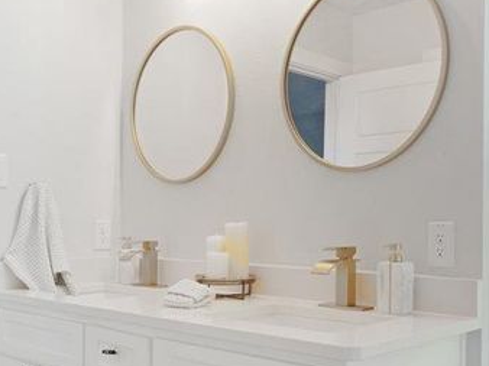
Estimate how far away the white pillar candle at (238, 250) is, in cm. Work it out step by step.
Edge pixels: (235, 222), (238, 279)
Actual span ~ 18.4 cm
Apparent span = sqrt((238 - 235)**2 + (279 - 222)**2) = 57 px
Focal length ~ 680 px
Depth = focal length * actual span / apparent span = 680 * 18.4 / 57 = 219.5 cm
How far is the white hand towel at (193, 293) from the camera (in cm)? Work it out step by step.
Edge pixels: (164, 295), (215, 295)
Actual span ~ 14.5 cm
Apparent span = 215 - 164 = 51 px
Depth = focal length * actual span / apparent span = 680 * 14.5 / 51 = 193.3 cm
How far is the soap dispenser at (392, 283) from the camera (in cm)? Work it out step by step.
Edge pixels: (397, 242), (394, 314)
Actual span ~ 18.7 cm
Apparent span = sqrt((397 - 394)**2 + (314 - 242)**2) = 72 px
Depth = focal length * actual span / apparent span = 680 * 18.7 / 72 = 176.6 cm
